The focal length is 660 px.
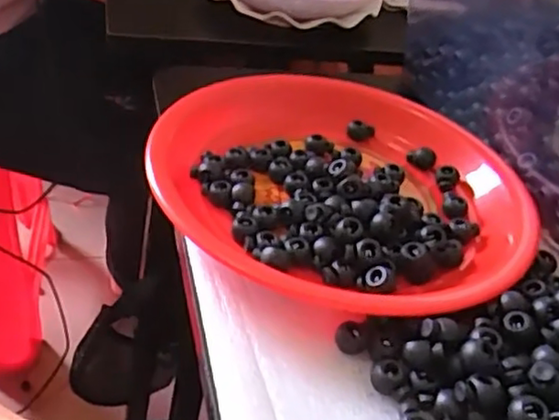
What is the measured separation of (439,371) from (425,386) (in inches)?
0.41

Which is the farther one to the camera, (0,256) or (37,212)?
(37,212)

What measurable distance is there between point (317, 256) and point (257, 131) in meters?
0.15

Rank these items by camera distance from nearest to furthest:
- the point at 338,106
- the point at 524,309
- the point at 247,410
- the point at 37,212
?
the point at 247,410 < the point at 524,309 < the point at 338,106 < the point at 37,212

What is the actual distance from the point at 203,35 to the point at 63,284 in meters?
0.91

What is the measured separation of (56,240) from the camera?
1.41m

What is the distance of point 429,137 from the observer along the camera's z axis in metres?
0.47

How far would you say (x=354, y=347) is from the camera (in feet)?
1.06

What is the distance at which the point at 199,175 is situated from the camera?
401 millimetres

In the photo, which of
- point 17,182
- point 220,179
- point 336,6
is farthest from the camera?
point 17,182

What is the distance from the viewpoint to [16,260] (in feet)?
3.33

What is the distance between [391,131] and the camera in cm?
48.4

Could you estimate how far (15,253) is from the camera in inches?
39.37

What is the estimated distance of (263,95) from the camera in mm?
478

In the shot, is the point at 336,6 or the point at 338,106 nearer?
the point at 338,106

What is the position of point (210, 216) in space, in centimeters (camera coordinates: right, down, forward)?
(-4.0, 0.4, 38.8)

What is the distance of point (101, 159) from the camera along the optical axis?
3.035ft

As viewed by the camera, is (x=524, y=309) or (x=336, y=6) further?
(x=336, y=6)

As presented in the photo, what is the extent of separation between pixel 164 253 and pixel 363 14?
14.34 inches

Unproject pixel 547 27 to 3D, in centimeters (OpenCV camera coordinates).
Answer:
(20.0, -13.7, 50.3)

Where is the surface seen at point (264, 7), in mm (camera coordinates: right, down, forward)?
(-13, -182, 587)

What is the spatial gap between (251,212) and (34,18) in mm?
646

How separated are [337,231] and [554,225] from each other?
0.15 metres
